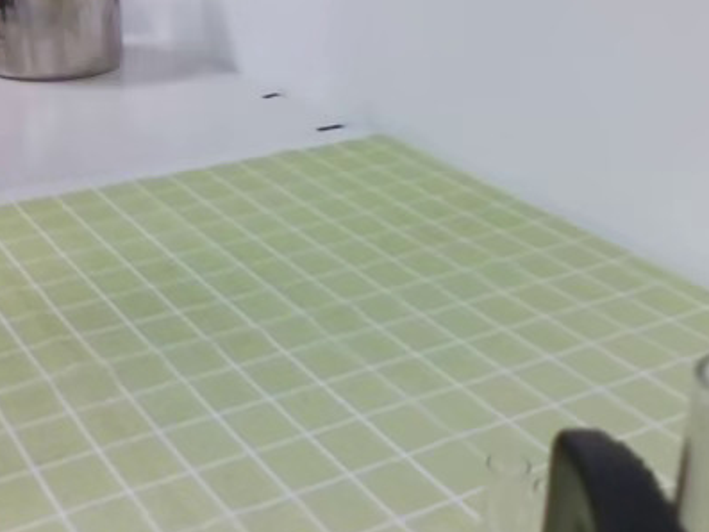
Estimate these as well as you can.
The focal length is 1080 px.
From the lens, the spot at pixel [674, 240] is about 35.3 in away.
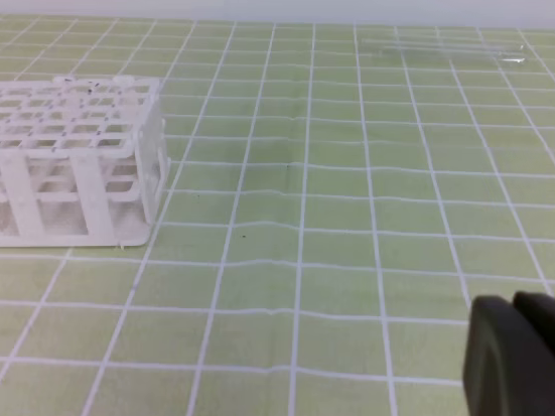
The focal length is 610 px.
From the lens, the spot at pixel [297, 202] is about 16.2 in away.
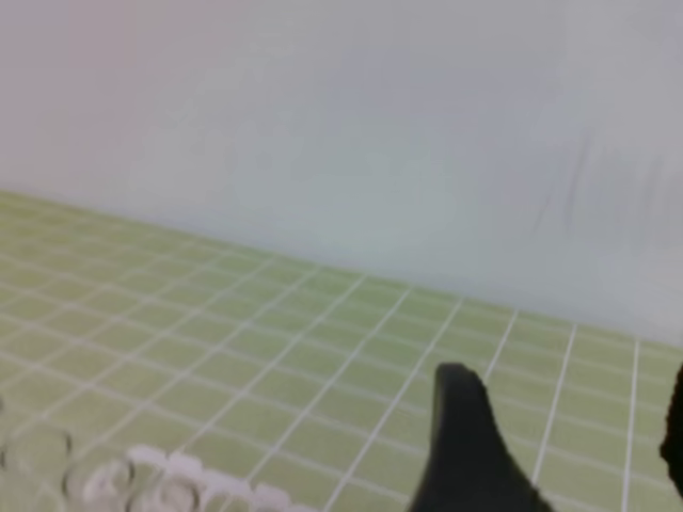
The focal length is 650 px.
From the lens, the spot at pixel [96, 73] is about 26.5 in away.
